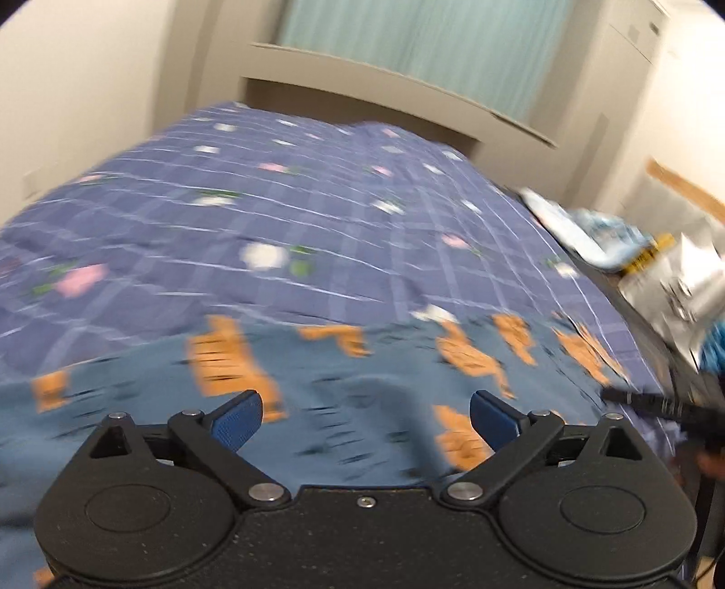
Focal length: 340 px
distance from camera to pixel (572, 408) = 278 millimeters
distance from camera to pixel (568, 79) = 1537 millimeters
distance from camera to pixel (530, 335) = 360 millimeters
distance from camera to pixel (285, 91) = 1587 millimeters
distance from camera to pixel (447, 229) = 529 millimeters
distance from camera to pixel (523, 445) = 74 millimeters
